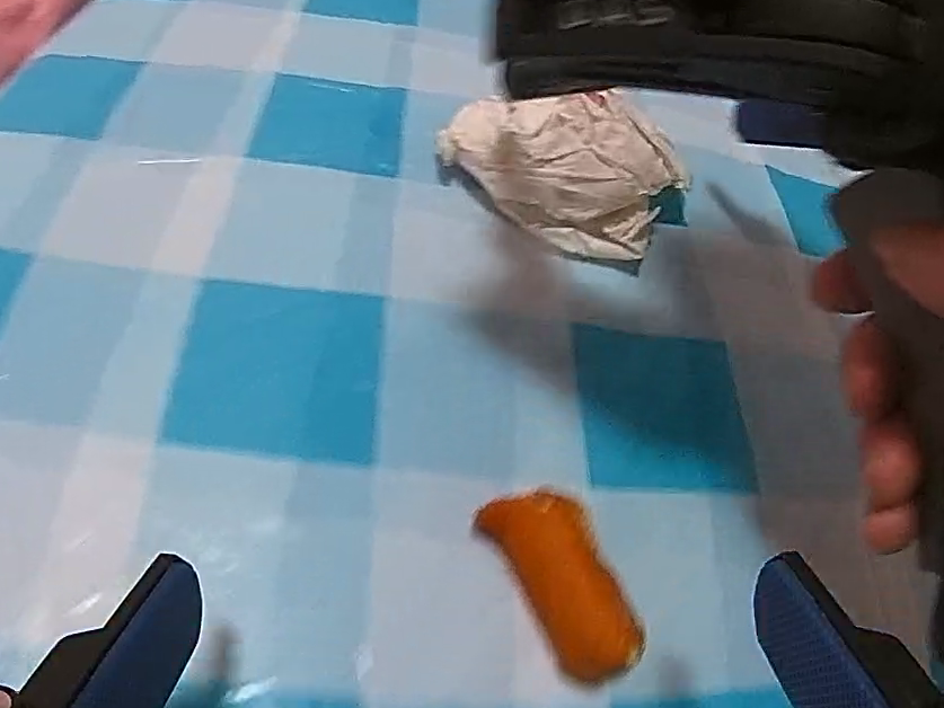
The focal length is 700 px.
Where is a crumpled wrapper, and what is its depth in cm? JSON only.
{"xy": [563, 175], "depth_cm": 22.0}
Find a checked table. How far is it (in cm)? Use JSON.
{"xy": [276, 368], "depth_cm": 17.8}
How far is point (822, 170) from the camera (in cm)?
31.1
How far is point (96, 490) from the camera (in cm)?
14.5
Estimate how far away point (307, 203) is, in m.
0.216
